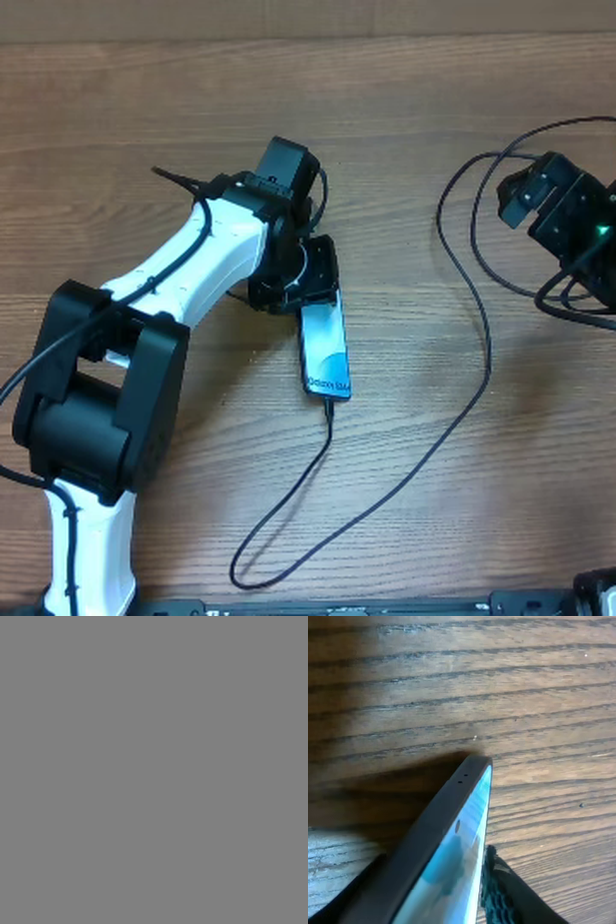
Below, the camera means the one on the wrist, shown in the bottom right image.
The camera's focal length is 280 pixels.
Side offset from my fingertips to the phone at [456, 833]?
right: 4 millimeters
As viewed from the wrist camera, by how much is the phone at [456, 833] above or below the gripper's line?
up: 25 millimeters
